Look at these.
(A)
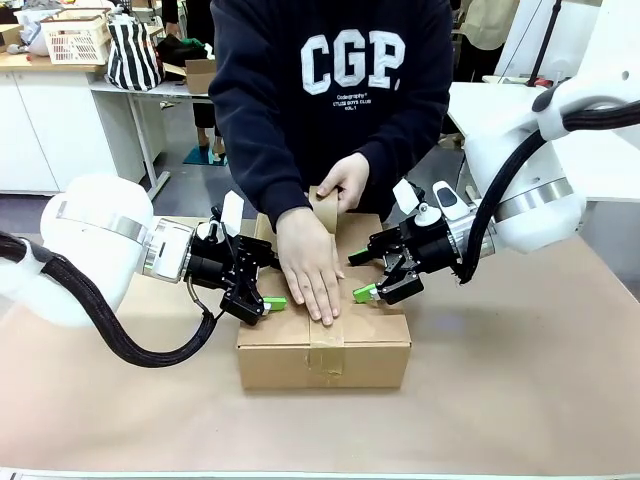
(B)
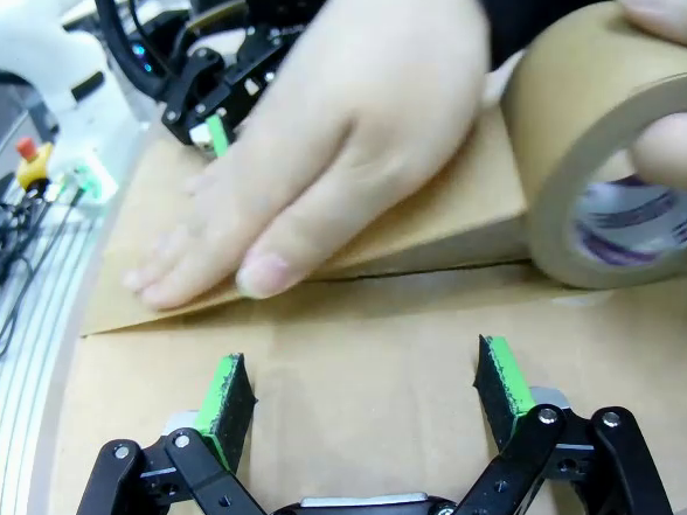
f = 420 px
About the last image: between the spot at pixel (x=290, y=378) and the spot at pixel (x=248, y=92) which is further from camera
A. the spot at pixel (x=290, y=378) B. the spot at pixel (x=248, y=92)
B. the spot at pixel (x=248, y=92)
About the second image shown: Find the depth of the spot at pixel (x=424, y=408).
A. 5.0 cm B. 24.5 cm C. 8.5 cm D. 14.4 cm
D. 14.4 cm
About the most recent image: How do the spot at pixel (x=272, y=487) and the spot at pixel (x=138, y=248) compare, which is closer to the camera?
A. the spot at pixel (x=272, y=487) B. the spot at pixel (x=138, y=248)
A. the spot at pixel (x=272, y=487)
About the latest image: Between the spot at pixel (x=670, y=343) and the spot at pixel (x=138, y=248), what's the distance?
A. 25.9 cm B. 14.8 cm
A. 25.9 cm
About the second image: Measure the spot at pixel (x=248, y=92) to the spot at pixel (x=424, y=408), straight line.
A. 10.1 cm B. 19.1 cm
B. 19.1 cm
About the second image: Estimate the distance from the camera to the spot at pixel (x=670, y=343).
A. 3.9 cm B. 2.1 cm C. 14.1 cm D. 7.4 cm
C. 14.1 cm
